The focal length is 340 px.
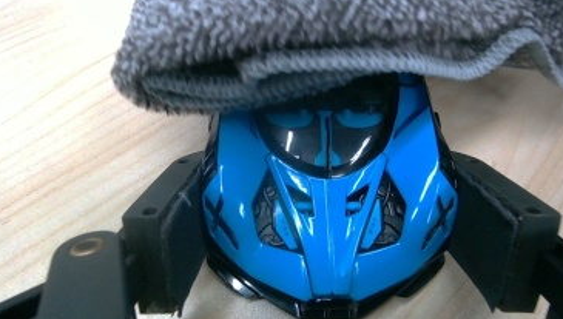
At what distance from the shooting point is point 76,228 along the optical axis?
0.353 ft

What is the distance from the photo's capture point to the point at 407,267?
0.246ft

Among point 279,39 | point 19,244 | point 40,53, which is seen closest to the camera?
point 279,39

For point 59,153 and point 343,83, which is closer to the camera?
point 343,83

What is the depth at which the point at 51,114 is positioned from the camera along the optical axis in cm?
13.0

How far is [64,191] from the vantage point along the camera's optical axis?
114 mm

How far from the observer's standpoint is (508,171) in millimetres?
113

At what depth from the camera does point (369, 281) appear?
0.242 feet

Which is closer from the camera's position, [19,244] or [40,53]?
[19,244]

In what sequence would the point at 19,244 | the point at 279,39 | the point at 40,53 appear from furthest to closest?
the point at 40,53
the point at 19,244
the point at 279,39

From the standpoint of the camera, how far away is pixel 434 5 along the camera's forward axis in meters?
0.079

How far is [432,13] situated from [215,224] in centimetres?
7.0

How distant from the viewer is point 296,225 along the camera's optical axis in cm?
7.5

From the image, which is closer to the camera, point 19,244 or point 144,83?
point 144,83

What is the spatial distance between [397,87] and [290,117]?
0.097ft

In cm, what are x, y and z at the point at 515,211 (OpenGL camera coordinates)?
(4.5, -1.0, -6.2)

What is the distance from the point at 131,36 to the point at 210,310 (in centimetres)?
7.4

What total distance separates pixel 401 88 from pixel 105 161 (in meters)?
0.101

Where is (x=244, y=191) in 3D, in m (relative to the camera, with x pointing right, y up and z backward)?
(-0.008, -0.007, -0.077)

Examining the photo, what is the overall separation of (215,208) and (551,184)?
0.370 feet

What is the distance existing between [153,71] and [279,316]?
71 millimetres

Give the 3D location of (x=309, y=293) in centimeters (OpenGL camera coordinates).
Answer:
(0.6, -2.9, -7.4)

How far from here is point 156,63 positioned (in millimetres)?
66
